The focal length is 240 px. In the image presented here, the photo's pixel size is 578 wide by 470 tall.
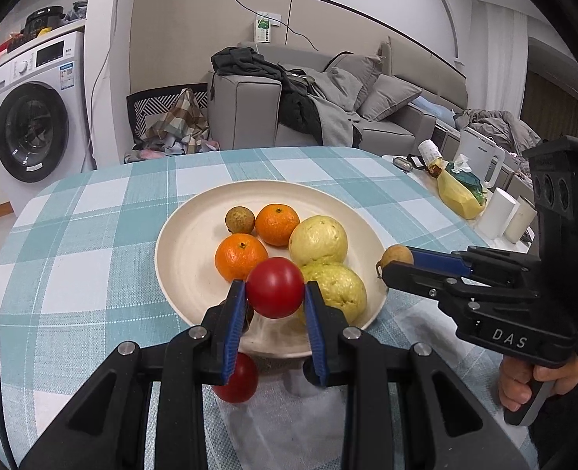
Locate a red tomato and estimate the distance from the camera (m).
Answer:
(275, 287), 0.115 m

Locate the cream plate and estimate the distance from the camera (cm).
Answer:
(188,250), 19.7 cm

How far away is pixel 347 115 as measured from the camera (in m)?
1.004

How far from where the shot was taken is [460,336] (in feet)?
0.312

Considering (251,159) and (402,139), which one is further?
(402,139)

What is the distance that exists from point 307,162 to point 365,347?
13.84 inches

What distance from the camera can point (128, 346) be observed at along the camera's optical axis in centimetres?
6.2

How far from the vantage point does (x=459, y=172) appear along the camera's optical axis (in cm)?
56.4

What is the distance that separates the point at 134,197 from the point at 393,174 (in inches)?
16.87

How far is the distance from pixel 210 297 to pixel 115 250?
0.370 feet

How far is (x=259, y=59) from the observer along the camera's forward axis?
76.2cm

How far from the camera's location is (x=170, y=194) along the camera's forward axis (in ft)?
0.873

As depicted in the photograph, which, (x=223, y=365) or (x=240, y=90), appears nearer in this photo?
(x=223, y=365)

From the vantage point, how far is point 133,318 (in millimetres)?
143

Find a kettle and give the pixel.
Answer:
[479, 160]

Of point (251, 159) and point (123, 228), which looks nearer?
point (123, 228)

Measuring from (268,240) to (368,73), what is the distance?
4.274 ft

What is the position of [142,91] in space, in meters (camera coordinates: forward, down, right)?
(0.974, -0.803, -0.815)

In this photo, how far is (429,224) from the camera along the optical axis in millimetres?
301

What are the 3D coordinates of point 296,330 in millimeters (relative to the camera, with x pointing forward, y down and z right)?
(160, 67, 6)
